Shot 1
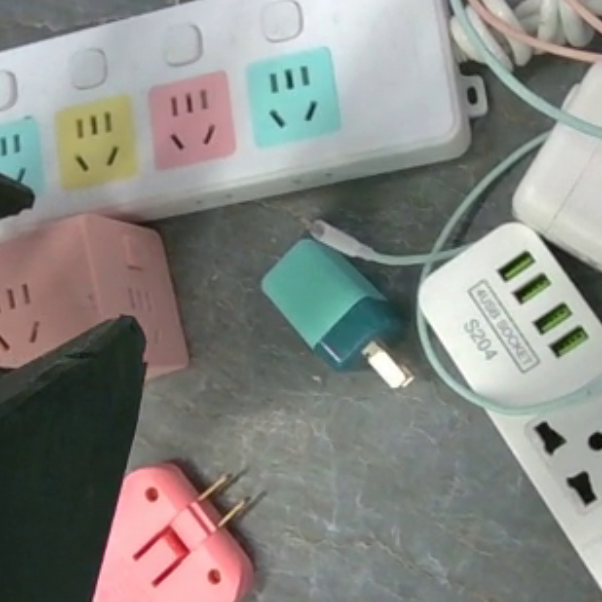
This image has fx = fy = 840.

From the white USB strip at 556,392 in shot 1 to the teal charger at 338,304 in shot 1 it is 8.0 centimeters.
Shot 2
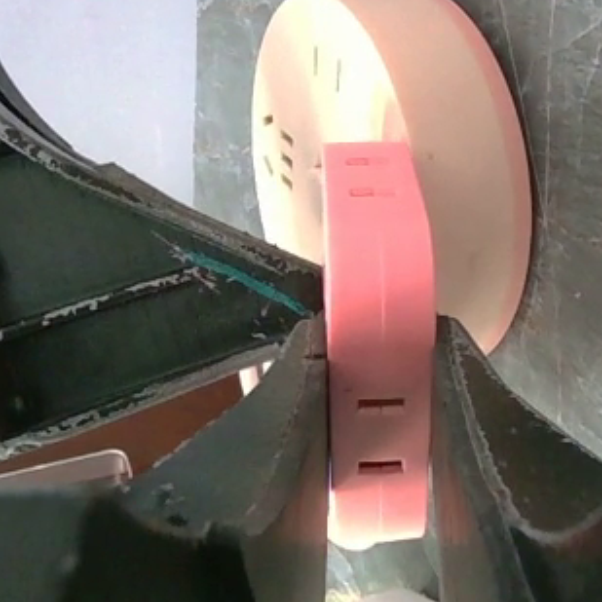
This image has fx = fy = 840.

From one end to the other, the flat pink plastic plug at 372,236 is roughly 6.7 centimeters.
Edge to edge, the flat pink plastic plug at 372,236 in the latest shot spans 1.6 centimeters.
